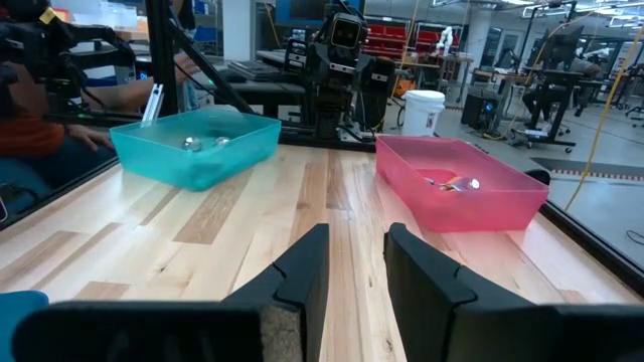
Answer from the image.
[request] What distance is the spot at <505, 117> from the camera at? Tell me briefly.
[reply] About 425.2 cm from the camera.
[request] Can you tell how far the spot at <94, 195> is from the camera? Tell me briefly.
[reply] 44.5 cm or so.
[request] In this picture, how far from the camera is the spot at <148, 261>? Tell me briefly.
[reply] Estimated at 32.6 cm.
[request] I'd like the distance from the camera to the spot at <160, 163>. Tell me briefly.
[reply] I'd estimate 49.3 cm.
